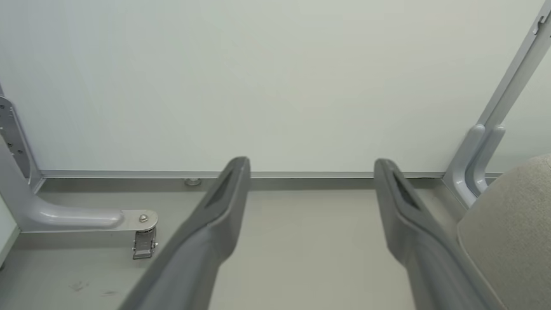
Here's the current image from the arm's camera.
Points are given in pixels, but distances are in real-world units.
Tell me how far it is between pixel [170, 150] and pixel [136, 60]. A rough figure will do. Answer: Around 19 cm.
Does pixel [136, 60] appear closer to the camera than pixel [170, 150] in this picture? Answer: yep
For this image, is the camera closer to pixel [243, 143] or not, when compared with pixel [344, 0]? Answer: nope
